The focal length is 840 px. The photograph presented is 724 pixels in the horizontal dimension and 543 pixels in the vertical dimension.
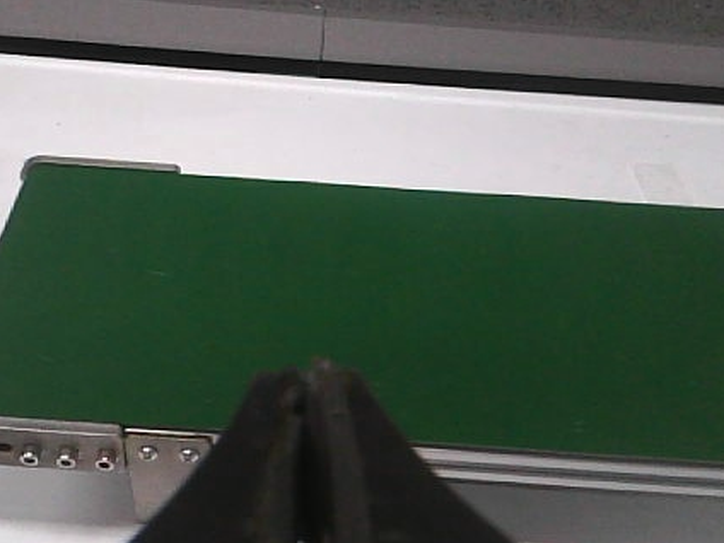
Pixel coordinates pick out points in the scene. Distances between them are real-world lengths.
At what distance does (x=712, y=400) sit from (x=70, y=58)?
18.58 inches

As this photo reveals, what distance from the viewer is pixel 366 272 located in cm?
38.8

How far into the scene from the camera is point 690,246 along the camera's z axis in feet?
1.385

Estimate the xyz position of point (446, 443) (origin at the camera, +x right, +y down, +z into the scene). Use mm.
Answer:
(32, 66, 331)

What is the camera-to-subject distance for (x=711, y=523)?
1.321ft

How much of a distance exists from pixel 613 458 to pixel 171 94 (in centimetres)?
38.6

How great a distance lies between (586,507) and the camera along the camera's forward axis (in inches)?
15.80

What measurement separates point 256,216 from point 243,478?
32.6 cm

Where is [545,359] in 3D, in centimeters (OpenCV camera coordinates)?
(7.7, 3.7, 36.5)

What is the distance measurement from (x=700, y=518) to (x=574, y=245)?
0.446ft

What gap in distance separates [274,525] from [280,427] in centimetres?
2.1

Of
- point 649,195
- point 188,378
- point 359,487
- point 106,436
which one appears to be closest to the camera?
point 359,487

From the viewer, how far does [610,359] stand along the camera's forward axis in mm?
368

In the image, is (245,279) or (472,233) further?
(472,233)

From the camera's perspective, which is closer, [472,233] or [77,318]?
[77,318]

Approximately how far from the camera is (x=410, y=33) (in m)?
0.587

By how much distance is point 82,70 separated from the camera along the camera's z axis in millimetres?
584

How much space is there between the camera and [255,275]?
1.244 feet

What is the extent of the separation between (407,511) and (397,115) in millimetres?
525

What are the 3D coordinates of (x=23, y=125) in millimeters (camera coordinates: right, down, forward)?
(-224, -96, 537)

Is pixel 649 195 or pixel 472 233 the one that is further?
pixel 649 195

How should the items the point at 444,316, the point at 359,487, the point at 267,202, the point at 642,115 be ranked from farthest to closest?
the point at 642,115
the point at 267,202
the point at 444,316
the point at 359,487

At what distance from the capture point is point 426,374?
35.2 cm
